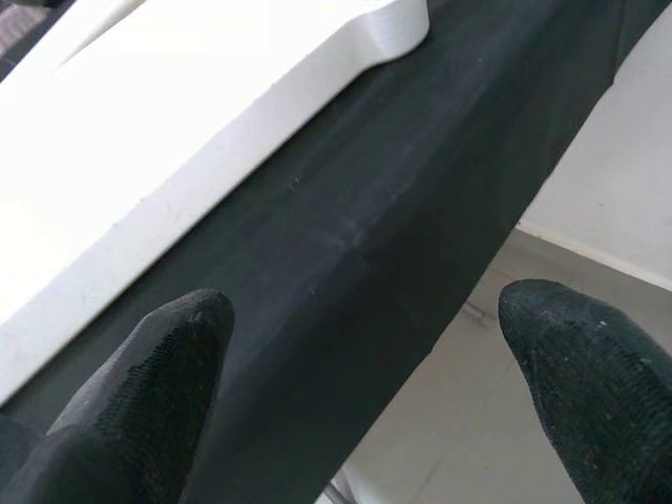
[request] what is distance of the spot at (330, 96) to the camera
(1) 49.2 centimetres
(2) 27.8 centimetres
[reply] (2) 27.8 centimetres
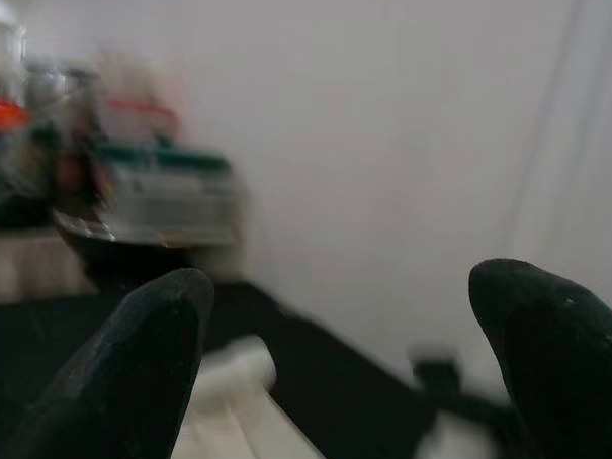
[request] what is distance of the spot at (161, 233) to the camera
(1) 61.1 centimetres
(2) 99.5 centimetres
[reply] (2) 99.5 centimetres
